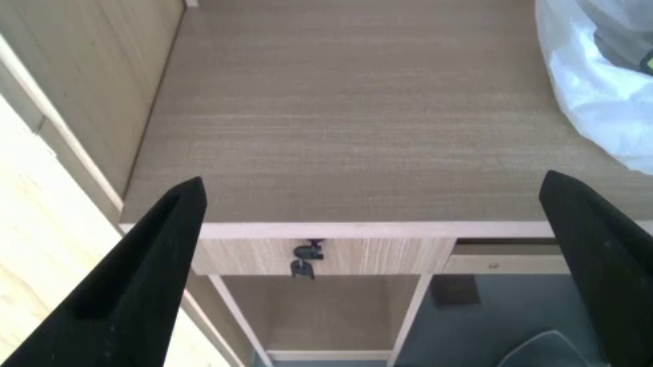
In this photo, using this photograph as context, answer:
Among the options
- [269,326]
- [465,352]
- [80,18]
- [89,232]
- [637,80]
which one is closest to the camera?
[80,18]

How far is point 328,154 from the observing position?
16.95 inches

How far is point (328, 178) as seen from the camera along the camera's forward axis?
0.41m

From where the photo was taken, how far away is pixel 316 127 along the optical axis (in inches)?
17.77

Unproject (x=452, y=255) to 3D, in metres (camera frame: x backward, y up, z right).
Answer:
(-0.481, -0.081, 0.142)

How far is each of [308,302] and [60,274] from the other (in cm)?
55.9

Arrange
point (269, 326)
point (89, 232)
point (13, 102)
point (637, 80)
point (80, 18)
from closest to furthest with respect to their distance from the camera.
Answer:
1. point (13, 102)
2. point (80, 18)
3. point (637, 80)
4. point (89, 232)
5. point (269, 326)

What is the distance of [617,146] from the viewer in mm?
406

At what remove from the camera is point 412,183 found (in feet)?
1.34

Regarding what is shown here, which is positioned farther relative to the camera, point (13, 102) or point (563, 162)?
point (563, 162)

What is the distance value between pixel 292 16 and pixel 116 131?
0.906 feet

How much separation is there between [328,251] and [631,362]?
37.1cm

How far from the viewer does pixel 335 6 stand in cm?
57.9

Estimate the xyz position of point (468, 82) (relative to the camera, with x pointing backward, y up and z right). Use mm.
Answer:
(-491, 112, 160)

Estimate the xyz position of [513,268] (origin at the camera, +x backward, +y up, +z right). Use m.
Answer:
(-0.508, -0.102, 0.223)

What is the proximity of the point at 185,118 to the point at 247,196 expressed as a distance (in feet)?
0.41

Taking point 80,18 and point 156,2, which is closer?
point 80,18

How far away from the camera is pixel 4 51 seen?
0.888ft

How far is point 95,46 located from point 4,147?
109 mm

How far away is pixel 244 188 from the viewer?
0.41 metres

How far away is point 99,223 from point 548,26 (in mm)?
472

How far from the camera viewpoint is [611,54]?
0.51 m
